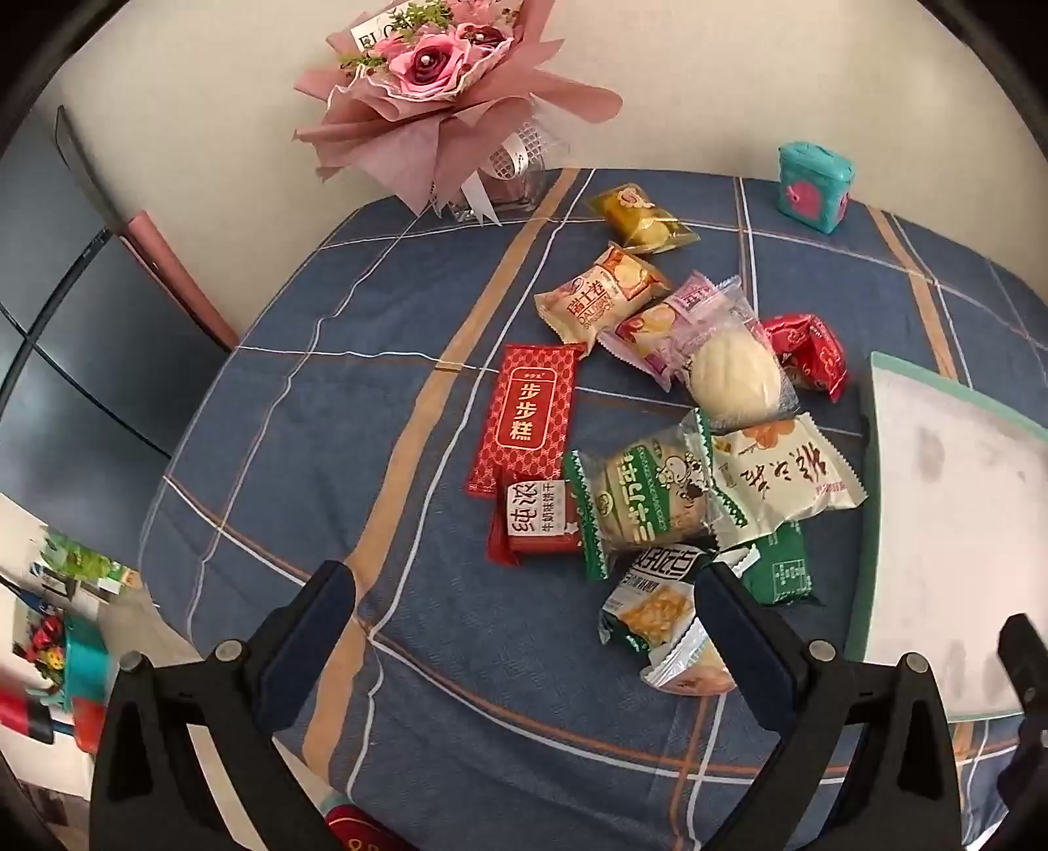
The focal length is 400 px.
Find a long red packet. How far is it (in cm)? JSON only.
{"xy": [529, 412], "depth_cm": 26.3}
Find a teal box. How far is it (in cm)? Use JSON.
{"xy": [817, 179], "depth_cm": 25.4}
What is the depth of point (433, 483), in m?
0.267
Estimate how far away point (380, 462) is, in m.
0.288
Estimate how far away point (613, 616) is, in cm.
17.2
